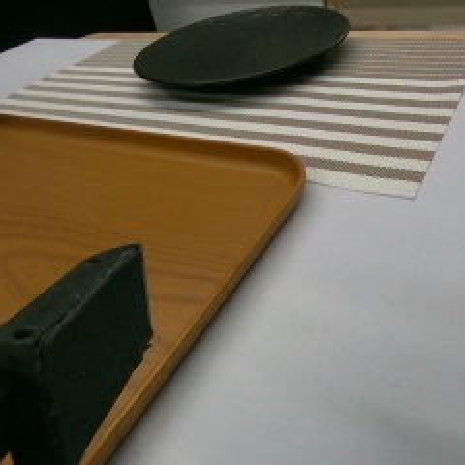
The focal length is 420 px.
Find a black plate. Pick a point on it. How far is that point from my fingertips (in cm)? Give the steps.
Where the fingertips would meet: at (327, 256), depth ≈ 11.2 cm
Black plate: at (235, 47), depth ≈ 42.9 cm
Ahead = object depth − fingertip depth = 42.9 − 11.2 = 31.7 cm
Right of the fingertips ≈ -6.8 cm
Down from the fingertips ≈ -19.5 cm
Total distance = √(ahead² + right² + down²) = √(31.7² + (-6.8)² + (-19.5)²) = 37.8 cm
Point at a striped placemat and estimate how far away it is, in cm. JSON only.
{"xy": [355, 113], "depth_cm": 30.3}
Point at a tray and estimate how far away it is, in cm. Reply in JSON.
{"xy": [39, 192], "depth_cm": 27.4}
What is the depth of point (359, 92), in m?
0.330
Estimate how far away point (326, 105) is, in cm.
31.8
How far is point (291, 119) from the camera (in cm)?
31.0
